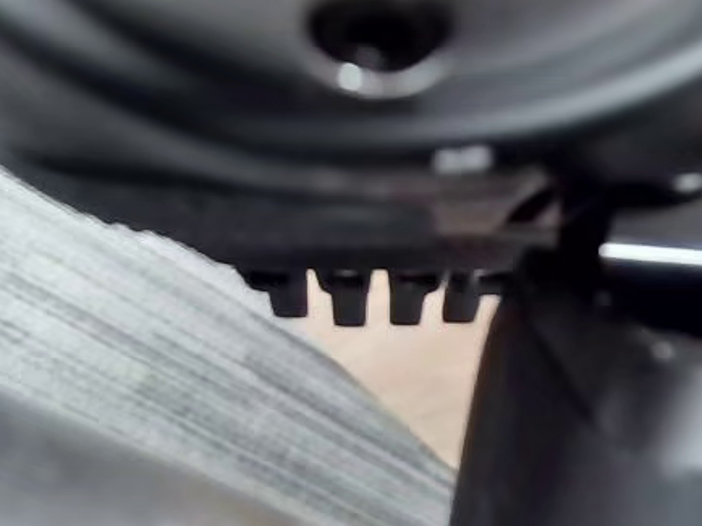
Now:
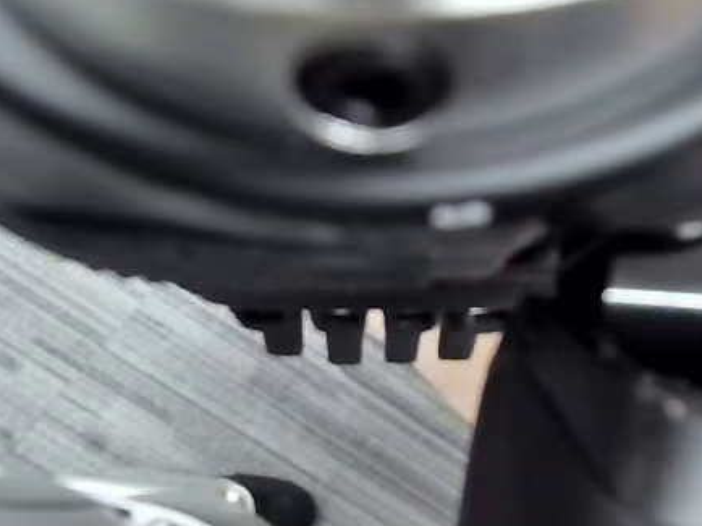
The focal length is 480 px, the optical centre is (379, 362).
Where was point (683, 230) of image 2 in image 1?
moved
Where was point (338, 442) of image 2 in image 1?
[253, 458]
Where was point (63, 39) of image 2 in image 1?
moved
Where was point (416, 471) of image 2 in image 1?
[344, 484]
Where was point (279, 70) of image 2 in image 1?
moved
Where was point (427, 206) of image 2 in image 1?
moved
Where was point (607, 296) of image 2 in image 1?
moved
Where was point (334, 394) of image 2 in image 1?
[245, 402]
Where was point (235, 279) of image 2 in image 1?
on the gripper
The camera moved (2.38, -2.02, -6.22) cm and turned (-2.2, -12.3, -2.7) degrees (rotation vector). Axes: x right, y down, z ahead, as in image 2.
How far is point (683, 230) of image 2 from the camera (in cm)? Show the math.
Match in image 1: it moved, so can't triangulate
Estimated depth ≈ 4.6 cm
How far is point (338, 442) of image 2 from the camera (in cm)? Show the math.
Match in image 1: (253, 458)
Lens distortion: small
Corrected for the turn = (253, 458) rotated by (2.2, 12.3, 2.7) degrees = (356, 433)
Disparity in x = 356 − 338 = 18 px
Pixels from centre = 356 − 379 = -23 px
Depth = (focal length × move right − pixels from centre × move ahead) / disparity = (480 × 2.38 − (-23) × (-6.22)) / 18 = (1142.4 − 143.06) / 18 = 999.34 / 18 = 55.5 cm
